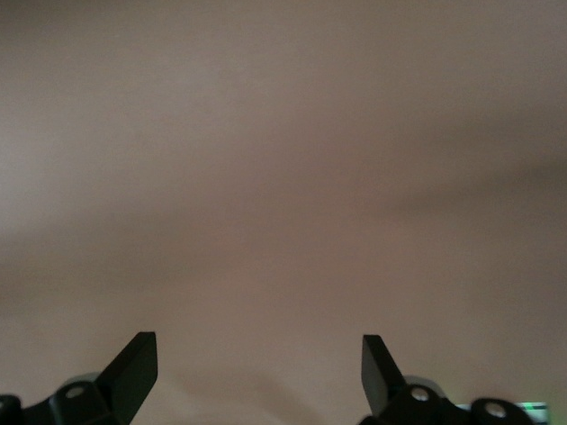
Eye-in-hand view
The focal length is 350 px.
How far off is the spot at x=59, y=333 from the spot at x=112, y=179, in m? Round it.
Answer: 0.43 m
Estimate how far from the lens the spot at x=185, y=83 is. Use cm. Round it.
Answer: 54 cm
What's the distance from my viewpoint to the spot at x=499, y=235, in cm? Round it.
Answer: 52 cm
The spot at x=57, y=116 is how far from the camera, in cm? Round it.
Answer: 60 cm
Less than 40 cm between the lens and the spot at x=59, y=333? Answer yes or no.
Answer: No
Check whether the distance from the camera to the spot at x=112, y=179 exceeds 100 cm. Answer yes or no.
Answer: No
